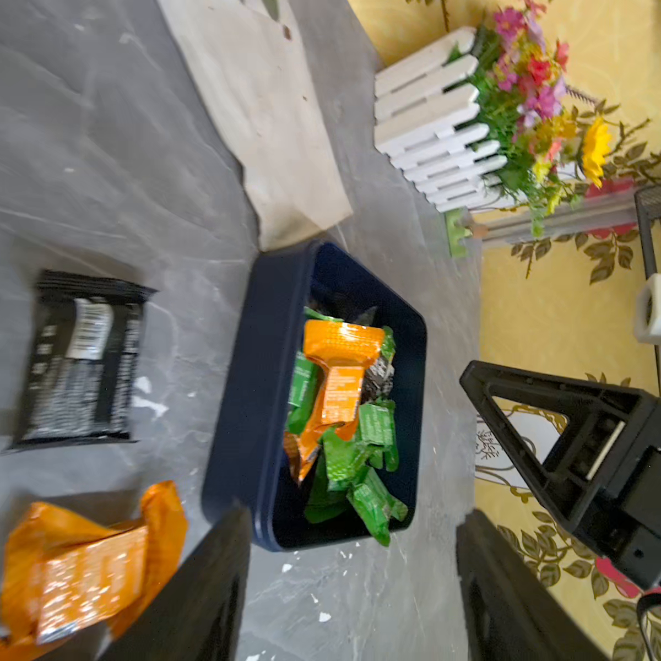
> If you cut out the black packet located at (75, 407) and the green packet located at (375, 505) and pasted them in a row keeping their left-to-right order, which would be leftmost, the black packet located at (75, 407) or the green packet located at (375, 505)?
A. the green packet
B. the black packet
B
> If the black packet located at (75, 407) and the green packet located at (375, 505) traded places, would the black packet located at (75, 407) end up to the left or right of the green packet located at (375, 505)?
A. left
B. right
B
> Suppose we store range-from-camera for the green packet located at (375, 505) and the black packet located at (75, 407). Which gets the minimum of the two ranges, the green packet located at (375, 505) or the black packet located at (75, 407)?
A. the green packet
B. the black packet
B
